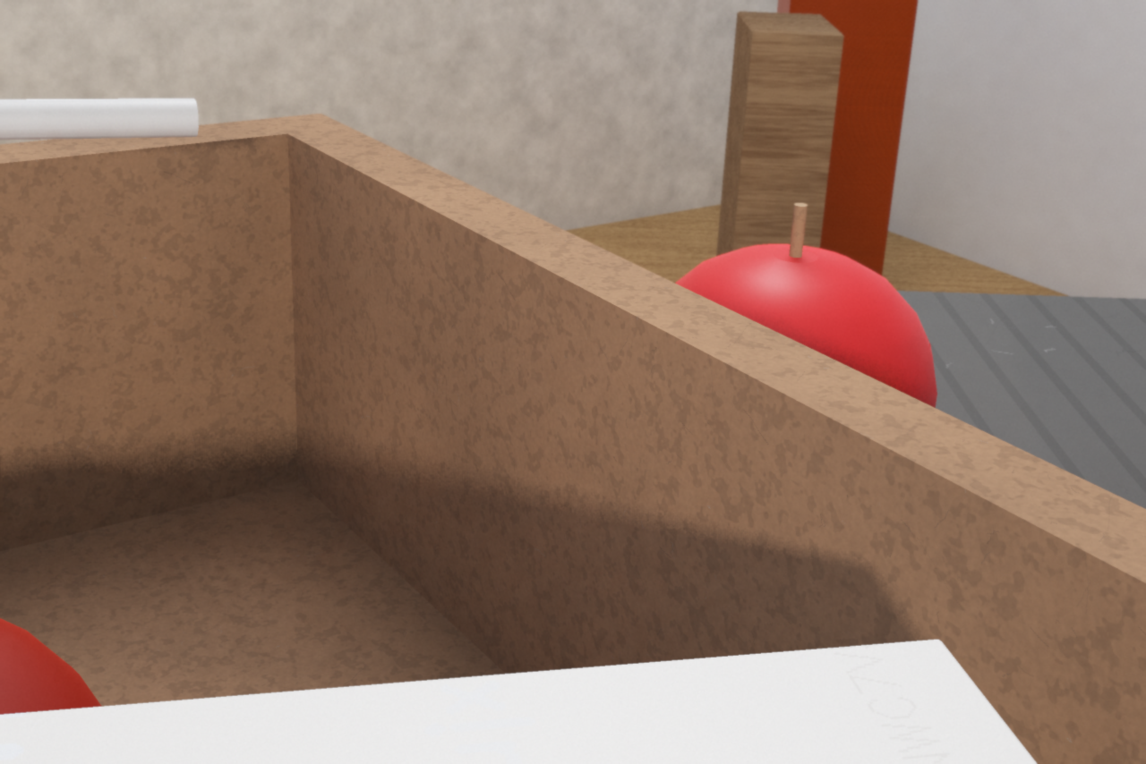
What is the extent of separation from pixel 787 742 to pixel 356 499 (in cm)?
17.4

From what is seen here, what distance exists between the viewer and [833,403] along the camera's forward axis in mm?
171

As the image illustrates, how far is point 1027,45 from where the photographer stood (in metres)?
3.306

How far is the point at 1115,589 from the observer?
0.139 m

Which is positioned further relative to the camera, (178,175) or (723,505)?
(178,175)

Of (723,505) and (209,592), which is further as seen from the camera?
(209,592)

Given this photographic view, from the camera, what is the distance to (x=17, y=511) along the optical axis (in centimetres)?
27.3

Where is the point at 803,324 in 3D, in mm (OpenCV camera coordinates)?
(42, -10, 270)

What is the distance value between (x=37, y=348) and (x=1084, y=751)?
0.629 feet

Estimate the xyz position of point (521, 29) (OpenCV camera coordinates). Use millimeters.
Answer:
(-116, -794, 3362)

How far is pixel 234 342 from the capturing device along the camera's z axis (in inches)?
11.25

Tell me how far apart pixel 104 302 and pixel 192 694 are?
0.076 m

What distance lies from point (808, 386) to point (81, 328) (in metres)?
0.148

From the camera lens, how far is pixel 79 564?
0.887ft

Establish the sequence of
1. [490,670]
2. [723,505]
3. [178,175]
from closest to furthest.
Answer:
1. [723,505]
2. [490,670]
3. [178,175]

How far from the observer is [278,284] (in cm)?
28.7

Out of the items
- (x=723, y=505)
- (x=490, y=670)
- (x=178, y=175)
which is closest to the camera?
(x=723, y=505)

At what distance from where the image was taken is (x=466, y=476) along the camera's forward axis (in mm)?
243

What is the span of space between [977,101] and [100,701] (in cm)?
344.2

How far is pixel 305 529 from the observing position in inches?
11.27

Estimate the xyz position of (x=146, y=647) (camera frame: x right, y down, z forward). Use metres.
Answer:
(-0.071, 0.044, 0.247)

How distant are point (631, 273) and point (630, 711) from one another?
100 millimetres
